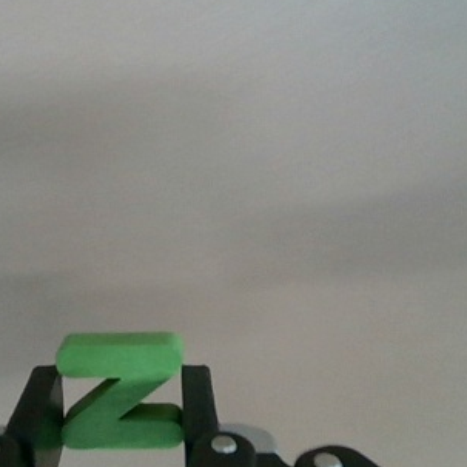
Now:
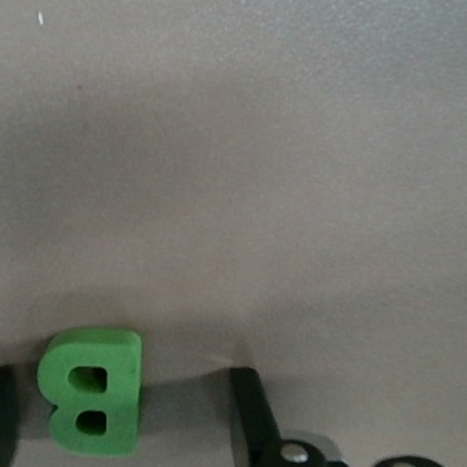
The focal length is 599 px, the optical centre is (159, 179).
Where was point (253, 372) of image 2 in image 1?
on the gripper
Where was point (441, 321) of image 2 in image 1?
[40, 154]
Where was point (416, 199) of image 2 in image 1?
[14, 74]
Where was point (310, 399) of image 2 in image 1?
out of view
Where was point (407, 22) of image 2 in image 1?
out of view
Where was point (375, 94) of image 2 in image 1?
out of view
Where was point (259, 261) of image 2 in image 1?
out of view
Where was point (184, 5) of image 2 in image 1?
out of view
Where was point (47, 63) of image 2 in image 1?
out of view
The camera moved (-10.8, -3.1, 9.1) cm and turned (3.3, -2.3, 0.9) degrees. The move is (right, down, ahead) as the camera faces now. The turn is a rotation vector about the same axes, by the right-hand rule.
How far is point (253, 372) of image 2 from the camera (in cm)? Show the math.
In image 1: it moves with the camera, so can't triangulate
Depth by eye ~ 14.9 cm
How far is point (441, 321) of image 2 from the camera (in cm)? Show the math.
In image 1: (40, 154)
Lens distortion: small
With the camera's turn undone = (40, 154) rotated by (-3.3, 2.3, -0.9) degrees = (65, 190)
Disparity in x = 65 - 441 = -376 px
Pixels from centre = 65 - 159 = -94 px
Depth = (focal length * move right - pixels from centre * move ahead) / disparity = (599 * (-10.8) - (-94) * 9.1) / (-376) = (-6469.2 - (-855.4)) / (-376) = -5613.8 / (-376) = 14.9 cm
